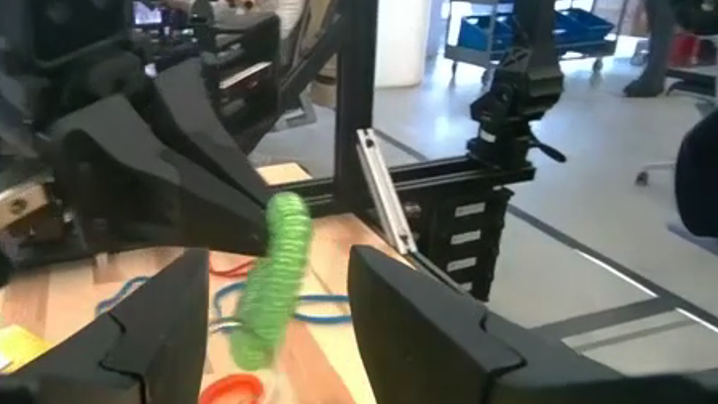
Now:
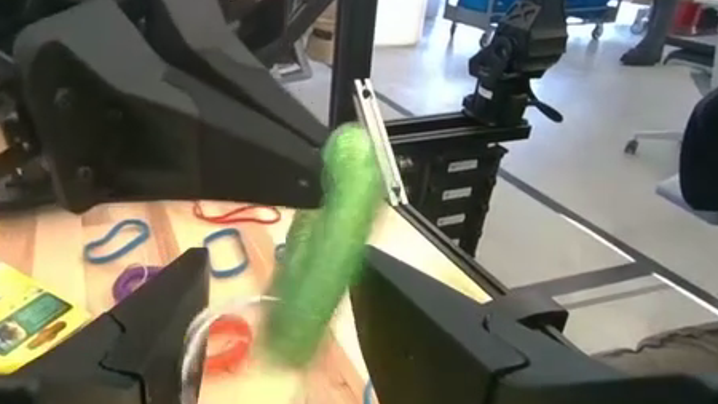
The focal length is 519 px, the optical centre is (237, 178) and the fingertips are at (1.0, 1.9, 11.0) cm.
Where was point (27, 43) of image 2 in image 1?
[60, 130]
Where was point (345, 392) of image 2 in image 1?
out of view
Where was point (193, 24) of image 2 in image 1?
[185, 114]
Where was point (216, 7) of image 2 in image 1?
[205, 99]
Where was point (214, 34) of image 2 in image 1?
[202, 121]
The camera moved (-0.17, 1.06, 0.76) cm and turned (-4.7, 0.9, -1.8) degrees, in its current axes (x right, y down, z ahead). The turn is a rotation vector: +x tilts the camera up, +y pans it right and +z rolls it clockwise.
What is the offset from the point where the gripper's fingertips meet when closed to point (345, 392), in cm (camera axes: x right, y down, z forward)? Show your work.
In image 1: out of view, so can't triangulate
Estimated depth ~ 33.8 cm
Right of the camera = (x - centre x) * depth / focal length = (345 - 237) * 33.8 / 519 = 7.0 cm
Down from the camera = (y - centre y) * depth / focal length = (392 - 178) * 33.8 / 519 = 13.9 cm
Offset = (right, down, depth) - fingertips = (7.0, 13.9, 33.8) - (1.0, 1.9, 11.0) = (6.0, 12.0, 22.8) cm
Between the fingers? no
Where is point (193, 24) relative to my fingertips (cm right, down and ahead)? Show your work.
In image 1: (185, 114)
Lens distortion: small
Corrected for the turn = (185, 114) rotated by (4.7, -0.9, 1.8) degrees = (179, 68)
Parallax in y = 68 - 24 = 44 px
Pixels from centre = 68 - 178 = -110 px
Depth = (focal length * move down - pixels from centre * move ahead) / parallax = (519 * 1.06 - (-110) * 0.76) / 44 = (550.14 - (-83.6)) / 44 = 633.74 / 44 = 14.4 cm
Right of the camera = (x - centre x) * depth / focal length = (193 - 237) * 14.4 / 519 = -1.2 cm
Down from the camera = (y - centre y) * depth / focal length = (24 - 178) * 14.4 / 519 = -4.3 cm
Offset = (right, down, depth) - fingertips = (-1.2, -4.3, 14.4) - (1.0, 1.9, 11.0) = (-2.2, -6.2, 3.4) cm
Between the fingers? no
